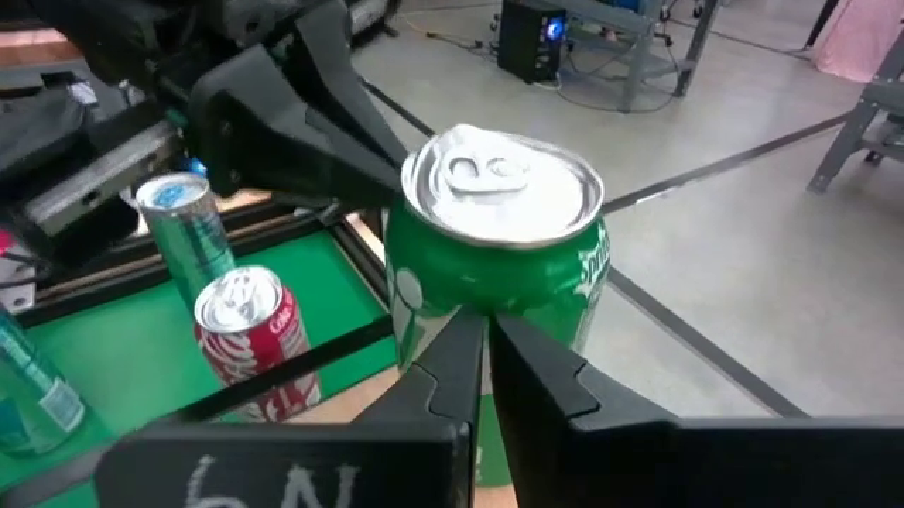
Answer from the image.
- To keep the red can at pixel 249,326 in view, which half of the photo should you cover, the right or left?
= right
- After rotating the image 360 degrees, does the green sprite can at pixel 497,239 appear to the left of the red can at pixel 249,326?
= no
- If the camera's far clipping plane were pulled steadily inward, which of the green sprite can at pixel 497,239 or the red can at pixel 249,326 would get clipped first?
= the red can
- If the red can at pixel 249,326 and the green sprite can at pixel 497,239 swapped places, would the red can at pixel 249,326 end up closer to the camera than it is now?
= yes
